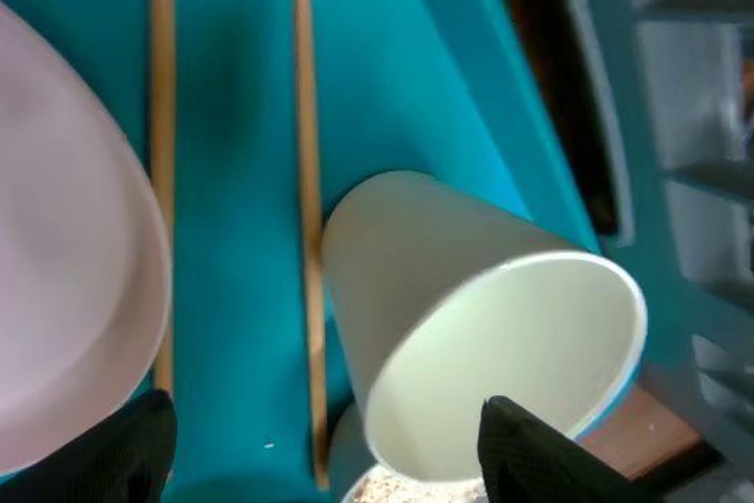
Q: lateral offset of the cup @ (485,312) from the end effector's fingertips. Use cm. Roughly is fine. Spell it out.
Right five centimetres
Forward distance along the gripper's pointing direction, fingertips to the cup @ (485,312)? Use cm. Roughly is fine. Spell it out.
Five centimetres
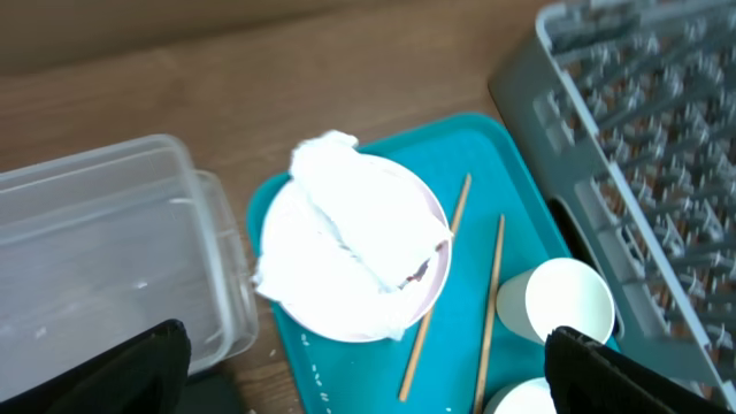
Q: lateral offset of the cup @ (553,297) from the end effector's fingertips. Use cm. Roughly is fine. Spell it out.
Right fifteen centimetres
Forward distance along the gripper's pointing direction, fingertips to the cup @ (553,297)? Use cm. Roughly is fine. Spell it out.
Seventeen centimetres
